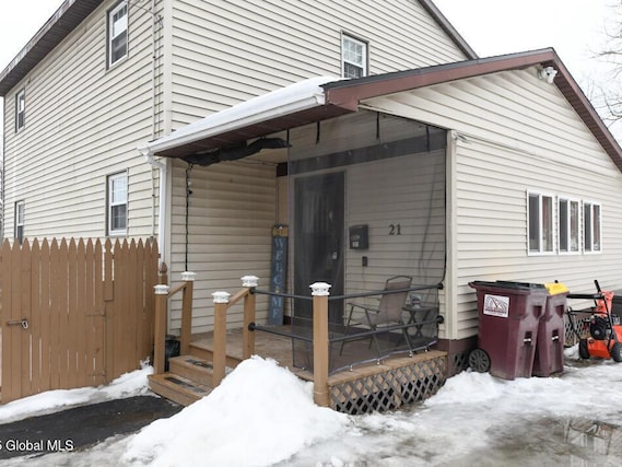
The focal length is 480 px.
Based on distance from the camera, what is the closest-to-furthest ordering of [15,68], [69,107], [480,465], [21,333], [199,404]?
[480,465]
[199,404]
[21,333]
[69,107]
[15,68]

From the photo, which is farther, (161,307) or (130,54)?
(130,54)

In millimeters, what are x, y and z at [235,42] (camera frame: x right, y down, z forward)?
(-1166, -2958, 7438)

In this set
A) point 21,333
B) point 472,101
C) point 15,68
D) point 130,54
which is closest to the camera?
point 21,333

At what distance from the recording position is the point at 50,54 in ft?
33.9

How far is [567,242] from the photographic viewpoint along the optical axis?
324 inches

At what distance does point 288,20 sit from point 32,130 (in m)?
6.93

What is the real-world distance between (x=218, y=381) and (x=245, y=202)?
10.4 ft

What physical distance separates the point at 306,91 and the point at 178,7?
3.71 metres

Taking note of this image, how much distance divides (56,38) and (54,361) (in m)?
7.27

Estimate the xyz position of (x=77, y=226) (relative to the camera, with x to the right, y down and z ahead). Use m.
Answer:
(-4.33, -0.12, 8.90)

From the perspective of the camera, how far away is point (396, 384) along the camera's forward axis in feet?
16.3

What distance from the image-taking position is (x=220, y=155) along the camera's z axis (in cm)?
588

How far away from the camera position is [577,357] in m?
7.10

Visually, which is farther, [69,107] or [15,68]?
[15,68]

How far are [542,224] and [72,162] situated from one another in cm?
842

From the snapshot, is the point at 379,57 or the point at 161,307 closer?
the point at 161,307

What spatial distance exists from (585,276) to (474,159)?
4343mm

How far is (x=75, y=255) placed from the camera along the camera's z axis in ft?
18.1

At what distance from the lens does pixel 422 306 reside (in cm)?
569

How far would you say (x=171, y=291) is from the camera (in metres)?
6.02

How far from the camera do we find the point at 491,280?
20.9 ft

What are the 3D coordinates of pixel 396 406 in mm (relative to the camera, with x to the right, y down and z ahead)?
(877, 1777, 4952)
